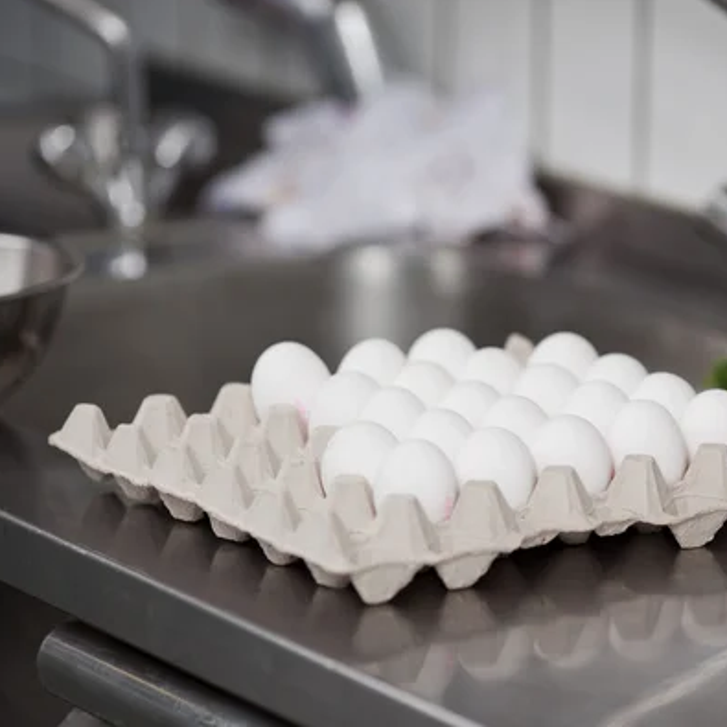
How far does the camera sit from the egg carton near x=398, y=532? I'd estimate 1.38 meters.
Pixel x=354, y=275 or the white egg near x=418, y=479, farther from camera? It would be pixel x=354, y=275.
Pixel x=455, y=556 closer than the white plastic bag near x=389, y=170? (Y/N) Y
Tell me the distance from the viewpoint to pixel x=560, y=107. 2.33 meters.
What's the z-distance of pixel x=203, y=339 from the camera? Around 2.11 meters.
